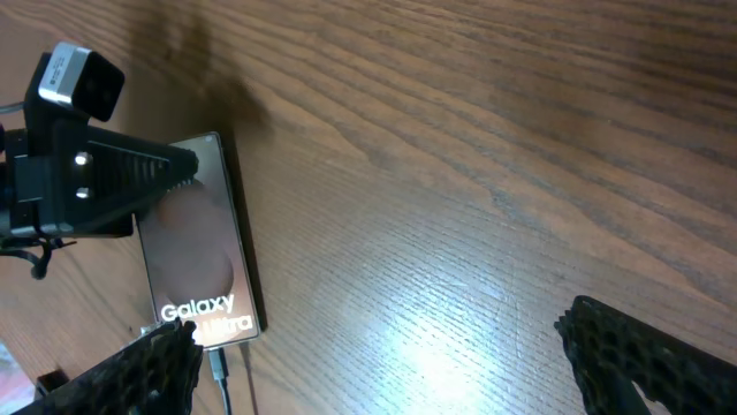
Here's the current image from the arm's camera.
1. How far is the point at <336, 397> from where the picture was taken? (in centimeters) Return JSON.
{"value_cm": 25.8}
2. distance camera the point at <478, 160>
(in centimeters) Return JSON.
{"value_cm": 20.6}
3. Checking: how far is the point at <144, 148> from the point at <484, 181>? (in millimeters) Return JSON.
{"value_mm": 204}
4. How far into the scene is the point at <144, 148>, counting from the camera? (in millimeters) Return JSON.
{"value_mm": 228}
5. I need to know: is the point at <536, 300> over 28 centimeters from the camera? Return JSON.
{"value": false}
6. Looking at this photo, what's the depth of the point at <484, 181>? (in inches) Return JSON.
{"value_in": 8.1}
